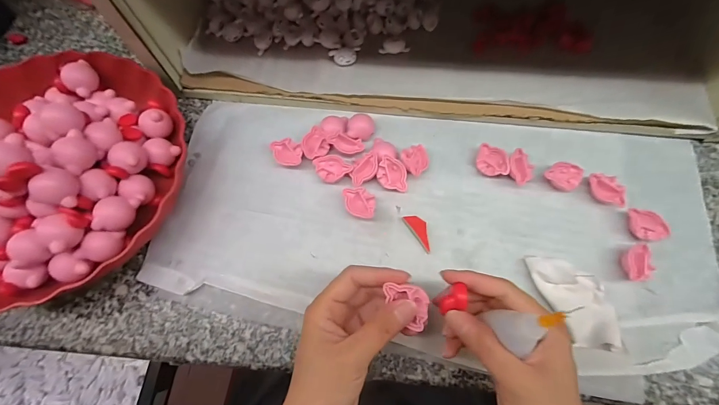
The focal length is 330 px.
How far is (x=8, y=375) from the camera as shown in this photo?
1.508 feet

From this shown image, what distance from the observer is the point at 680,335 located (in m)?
0.275

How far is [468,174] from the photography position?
32.0cm

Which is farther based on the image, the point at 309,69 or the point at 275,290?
the point at 309,69

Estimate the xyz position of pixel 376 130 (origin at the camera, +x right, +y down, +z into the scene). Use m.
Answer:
(0.018, -0.076, 0.344)

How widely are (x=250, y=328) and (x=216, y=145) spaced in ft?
0.613

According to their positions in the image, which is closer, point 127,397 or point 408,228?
point 408,228

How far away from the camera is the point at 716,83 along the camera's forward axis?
32.1cm

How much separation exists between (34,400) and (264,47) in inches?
22.10

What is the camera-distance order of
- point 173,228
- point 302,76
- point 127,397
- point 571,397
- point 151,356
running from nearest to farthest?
point 571,397, point 151,356, point 173,228, point 302,76, point 127,397

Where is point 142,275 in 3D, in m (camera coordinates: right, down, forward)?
(-0.197, 0.066, 0.296)

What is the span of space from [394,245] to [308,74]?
0.666 feet

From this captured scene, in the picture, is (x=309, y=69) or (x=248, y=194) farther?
(x=309, y=69)

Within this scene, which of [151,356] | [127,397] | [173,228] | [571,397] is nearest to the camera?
[571,397]

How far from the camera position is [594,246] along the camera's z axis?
29.9 centimetres

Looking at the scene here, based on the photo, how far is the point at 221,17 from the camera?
0.365 meters

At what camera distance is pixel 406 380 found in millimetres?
268

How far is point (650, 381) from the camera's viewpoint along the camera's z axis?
0.265 m

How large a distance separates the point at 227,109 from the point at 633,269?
0.417 meters

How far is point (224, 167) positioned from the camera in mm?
329

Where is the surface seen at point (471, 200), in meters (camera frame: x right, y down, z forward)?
(0.107, -0.002, 0.313)

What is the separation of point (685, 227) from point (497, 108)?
210 millimetres

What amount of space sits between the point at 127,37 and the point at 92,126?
0.082 meters
